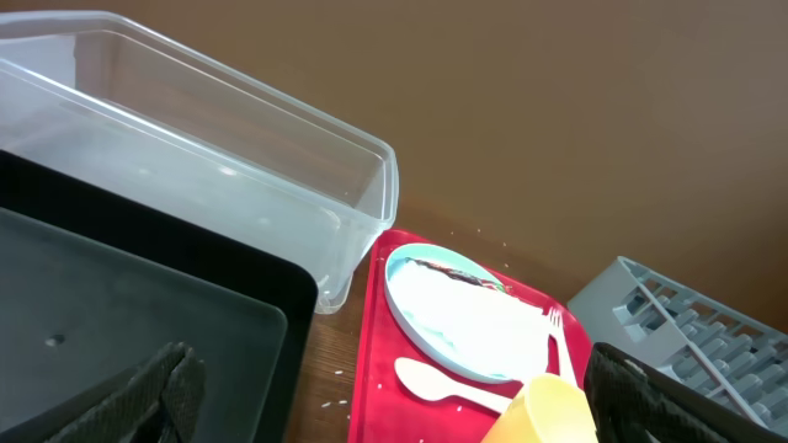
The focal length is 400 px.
If the white spoon at <422, 379> and the small yellow cup at <546, 417> were packed in a box in reverse order from how the photo shows them, which side would the white spoon at <422, 379> be on, left or right? Answer in JSON.
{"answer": "right"}
If the small yellow cup at <546, 417> were shoved straight away from the white spoon at <422, 379>, which way would it slide in the camera's view, left or right? Answer in JSON.
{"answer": "right"}
